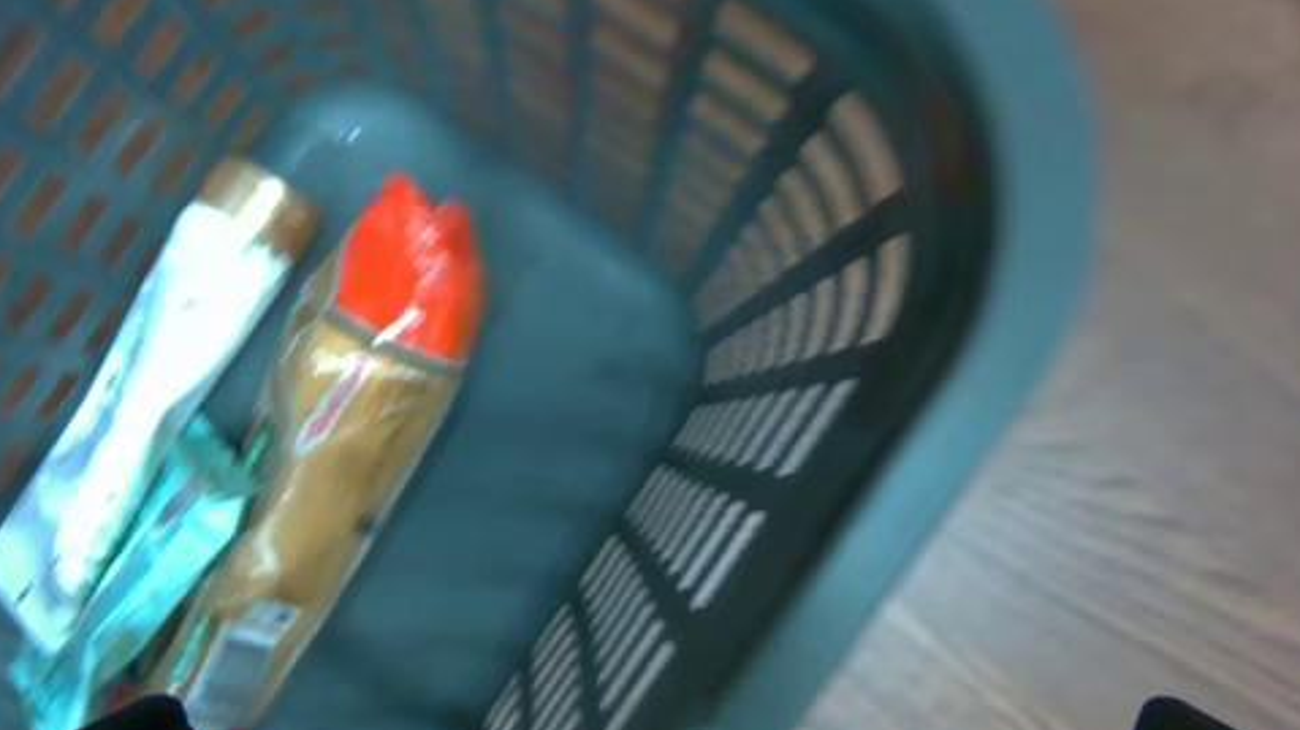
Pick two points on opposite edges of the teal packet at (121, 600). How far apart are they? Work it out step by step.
Real span ≈ 13.6 cm
Edges: (30, 725), (232, 452)
Span in pixels = √((232 - 30)² + (725 - 452)²) = 340 px
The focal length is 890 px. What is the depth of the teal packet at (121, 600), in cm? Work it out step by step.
Depth = focal length · real span / span in pixels = 890 · 13.6 / 340 = 35.6 cm
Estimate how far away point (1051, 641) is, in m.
0.441
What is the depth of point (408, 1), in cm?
30.0
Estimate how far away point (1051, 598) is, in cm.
44.2
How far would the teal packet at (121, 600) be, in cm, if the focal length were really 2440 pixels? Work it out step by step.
Depth = focal length · real span / span in pixels = 2440 · 13.6 / 340 = 97.6 cm
